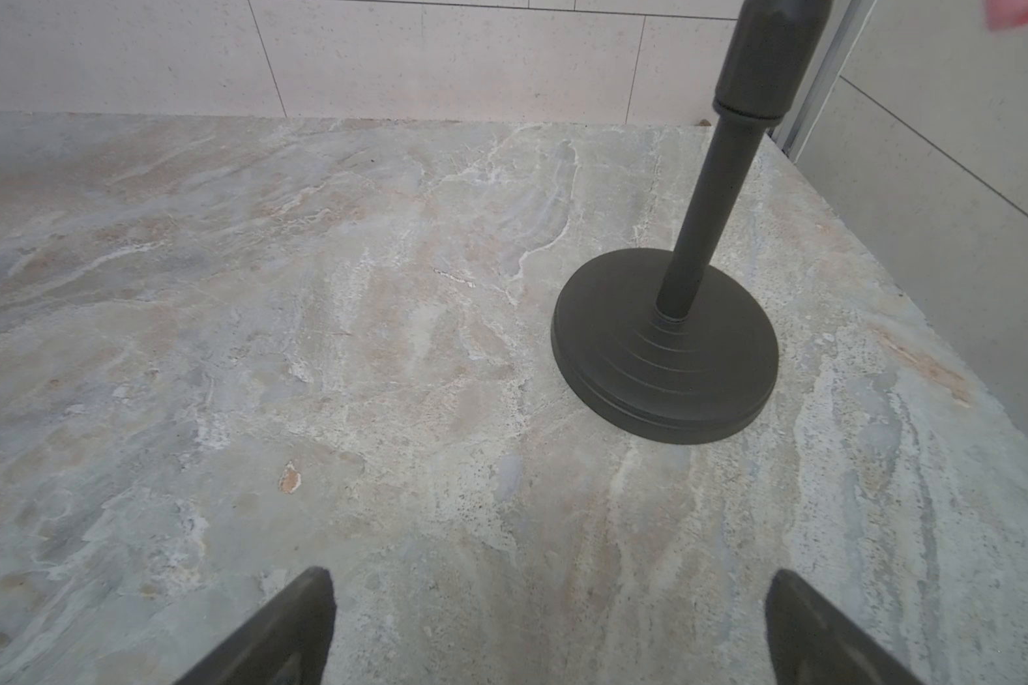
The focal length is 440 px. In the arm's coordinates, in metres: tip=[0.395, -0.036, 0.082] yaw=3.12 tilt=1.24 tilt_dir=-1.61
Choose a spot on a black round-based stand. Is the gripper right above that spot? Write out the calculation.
Black round-based stand: pixel (667, 357)
Going straight down, the gripper lands at: (534, 663)
Gap right in the image: about 0.061 m
Gap up in the image: about 0.113 m
Image right, in the arm's axes = (cos(yaw), sin(yaw)) = (cos(3.12), sin(3.12)) = (-1.000, 0.022)
Image up, in the arm's axes = (-sin(yaw), cos(yaw)) = (-0.022, -1.000)
Move = gap right * image right + gap up * image up = 0.061 * (-1.000, 0.022) + 0.113 * (-0.022, -1.000) = (-0.063, -0.112) m
Goal = tip + move = (0.395, -0.036) + (-0.063, -0.112) = (0.332, -0.148) m
Distance to move = sqrt((-0.063)^2 + (-0.112)^2) = 0.129 m
Lined up (within 0.02 m)? 0.129 >= 0.02, so no
